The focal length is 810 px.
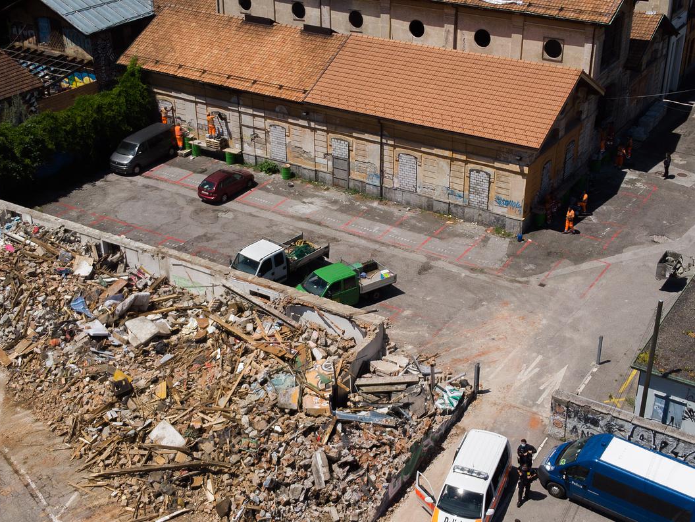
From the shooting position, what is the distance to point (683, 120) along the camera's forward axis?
55202 millimetres

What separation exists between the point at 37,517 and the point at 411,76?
2920 centimetres

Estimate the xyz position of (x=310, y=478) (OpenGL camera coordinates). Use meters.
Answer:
(-1.15, -6.89, -25.63)

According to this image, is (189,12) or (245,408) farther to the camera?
(189,12)

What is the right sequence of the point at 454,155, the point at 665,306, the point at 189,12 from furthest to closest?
the point at 189,12
the point at 454,155
the point at 665,306

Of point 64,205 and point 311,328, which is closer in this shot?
point 311,328

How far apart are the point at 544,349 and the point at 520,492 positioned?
28.6 ft

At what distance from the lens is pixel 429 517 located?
83.5 ft

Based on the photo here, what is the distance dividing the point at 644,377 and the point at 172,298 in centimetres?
1900

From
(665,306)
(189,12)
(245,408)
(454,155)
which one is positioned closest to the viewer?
(245,408)

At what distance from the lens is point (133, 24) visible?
5421cm

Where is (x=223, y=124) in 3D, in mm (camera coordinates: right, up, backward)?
(-7751, 8548, -50852)

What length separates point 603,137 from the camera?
49.3 meters

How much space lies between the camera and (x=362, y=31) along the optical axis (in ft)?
158

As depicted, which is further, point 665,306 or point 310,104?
point 310,104

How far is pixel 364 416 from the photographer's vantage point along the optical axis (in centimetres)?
2781

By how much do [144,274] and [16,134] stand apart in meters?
15.2

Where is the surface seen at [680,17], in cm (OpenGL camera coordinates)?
(2411, 1760, -5745)

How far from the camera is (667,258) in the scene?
3715cm

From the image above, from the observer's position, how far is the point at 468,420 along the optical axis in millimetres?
29735

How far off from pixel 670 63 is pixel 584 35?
19.9 meters

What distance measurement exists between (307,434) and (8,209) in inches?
856

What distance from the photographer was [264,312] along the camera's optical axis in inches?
1281
